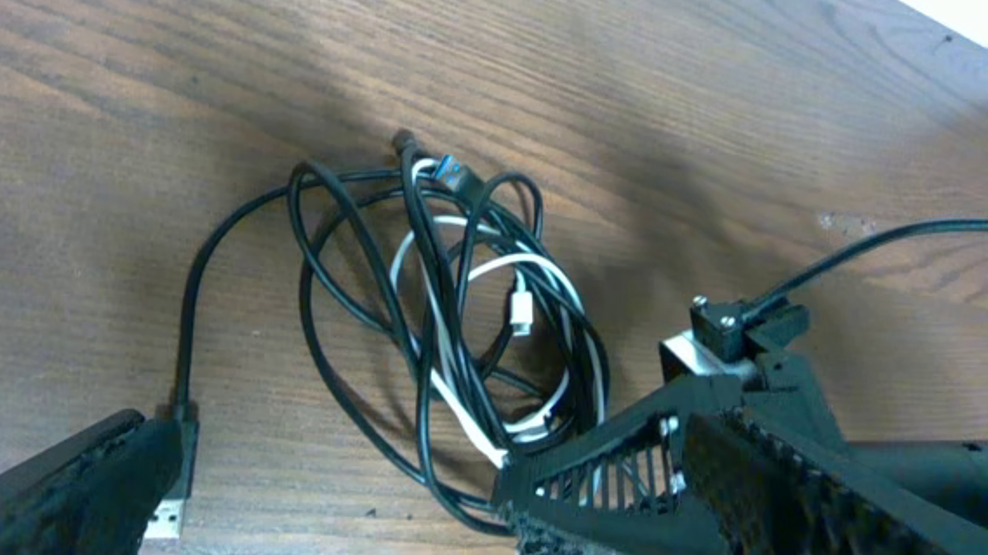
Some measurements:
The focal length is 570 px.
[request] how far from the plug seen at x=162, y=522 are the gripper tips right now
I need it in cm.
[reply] 4.3
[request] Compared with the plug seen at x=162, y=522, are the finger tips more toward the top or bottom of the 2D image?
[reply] top
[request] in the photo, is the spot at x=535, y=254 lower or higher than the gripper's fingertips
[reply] higher
